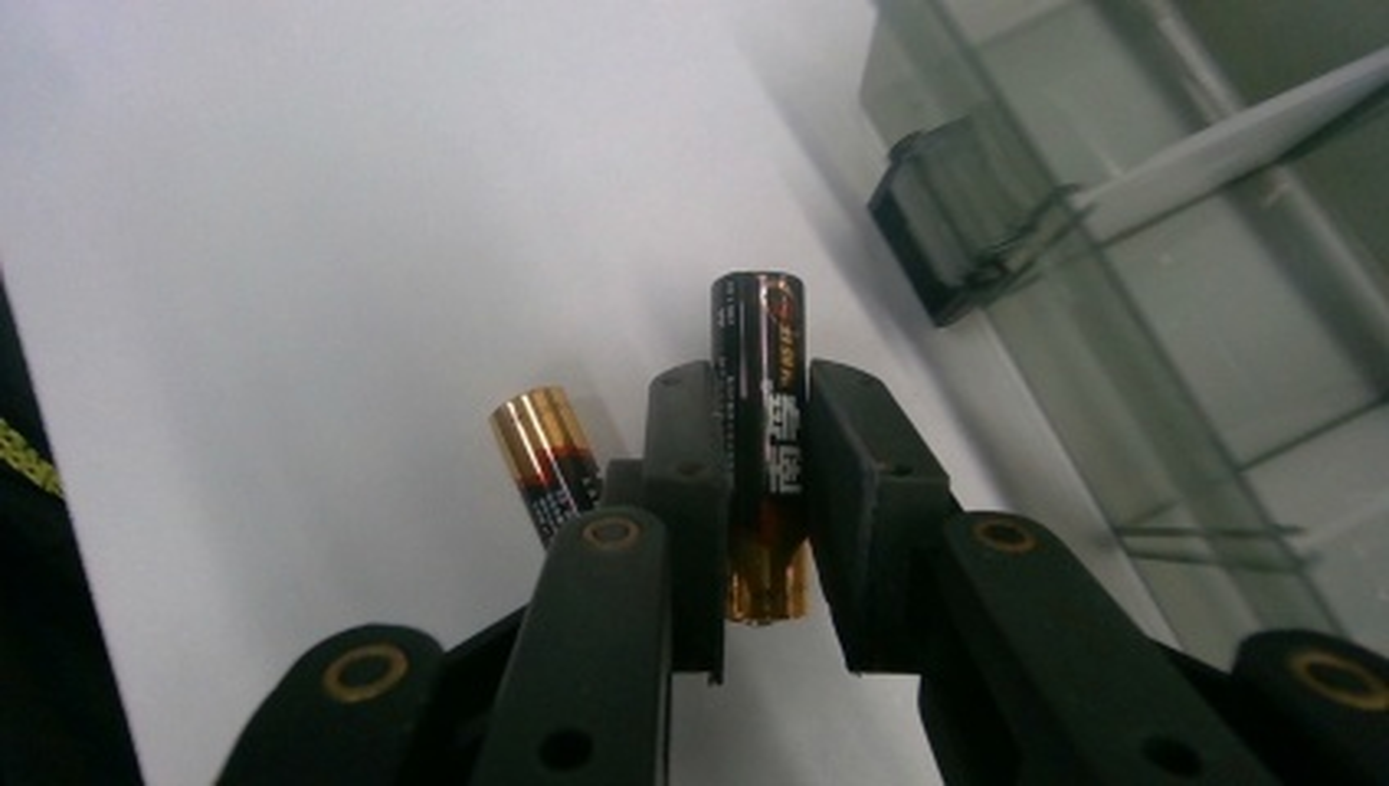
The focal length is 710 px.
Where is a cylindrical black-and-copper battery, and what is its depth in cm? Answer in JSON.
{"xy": [758, 299], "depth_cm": 9.4}
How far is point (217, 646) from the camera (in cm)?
13.1
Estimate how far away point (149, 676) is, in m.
0.131
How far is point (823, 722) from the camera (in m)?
0.122
